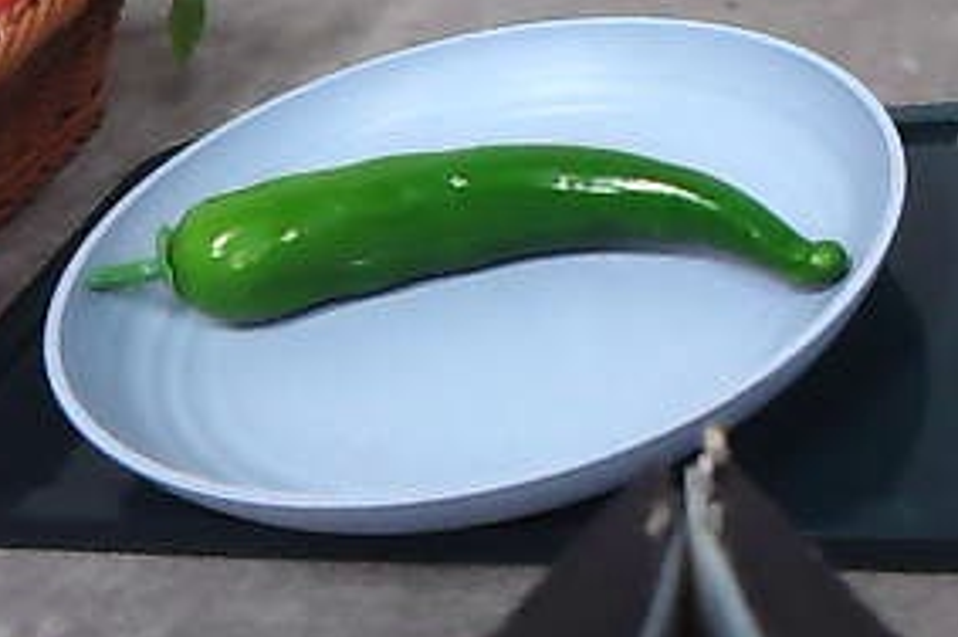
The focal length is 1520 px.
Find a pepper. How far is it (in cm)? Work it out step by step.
Pixel: (279, 245)
Edge pixels: (158, 246), (766, 209)
Size in pixels = √((766 - 158)² + (246 - 209)²) = 609 px
Physical size ≈ 14.5 cm
Distance from the camera = focal length · physical size / size in pixels = 1520 · 14.5 / 609 = 36.2 cm
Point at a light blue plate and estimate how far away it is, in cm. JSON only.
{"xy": [499, 394], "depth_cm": 33.8}
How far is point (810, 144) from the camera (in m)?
0.38
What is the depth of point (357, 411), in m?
0.34
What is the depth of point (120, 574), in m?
0.32
